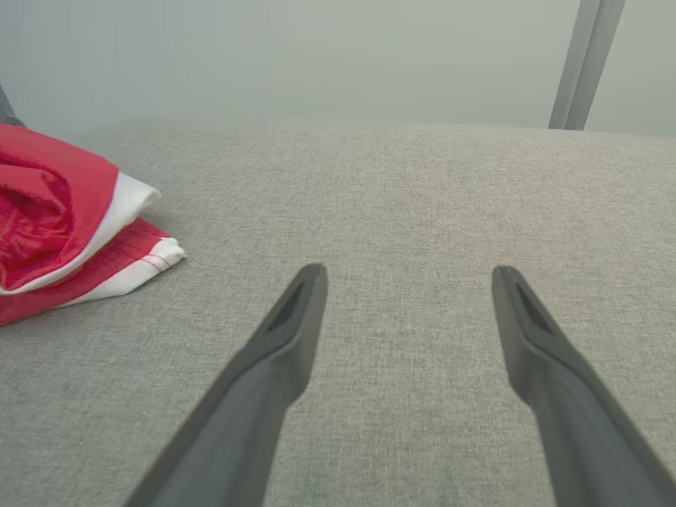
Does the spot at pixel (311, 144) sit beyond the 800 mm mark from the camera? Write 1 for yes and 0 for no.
0

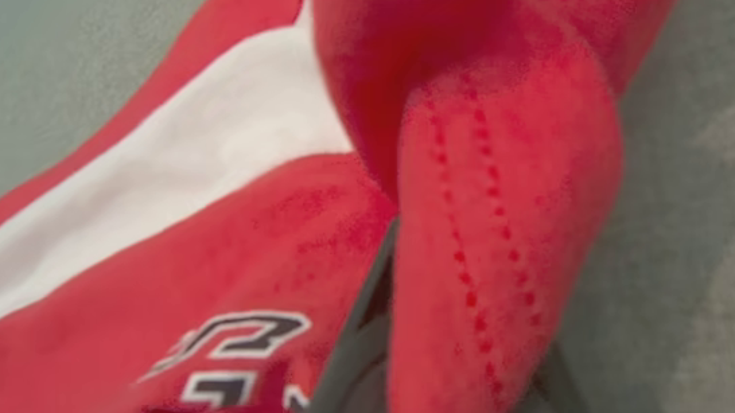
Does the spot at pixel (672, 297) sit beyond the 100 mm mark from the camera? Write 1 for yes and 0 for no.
0

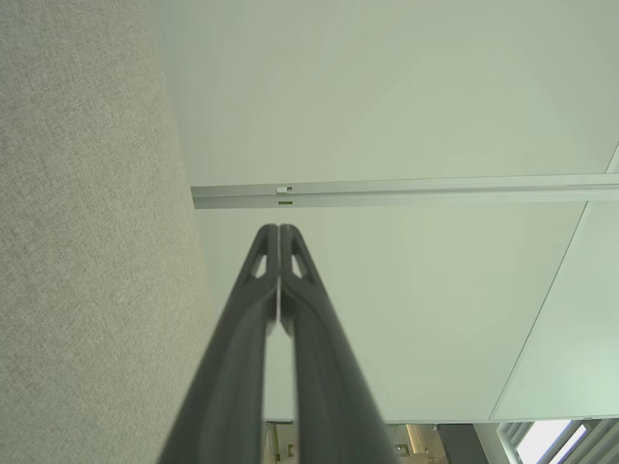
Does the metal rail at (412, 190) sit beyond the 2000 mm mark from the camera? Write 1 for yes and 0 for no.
0

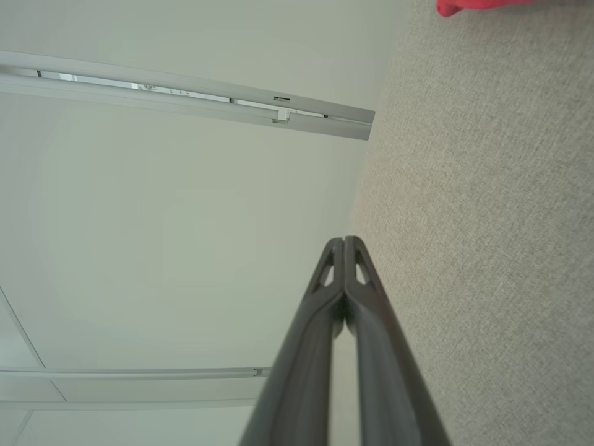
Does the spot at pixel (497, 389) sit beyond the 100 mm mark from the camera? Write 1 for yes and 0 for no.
1

